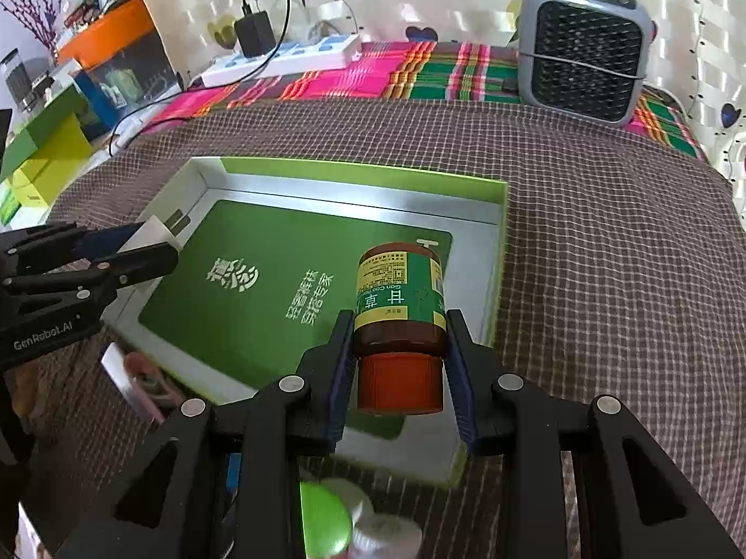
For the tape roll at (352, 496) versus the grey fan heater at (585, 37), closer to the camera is the tape roll.
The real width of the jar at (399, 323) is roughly 3.0 cm.
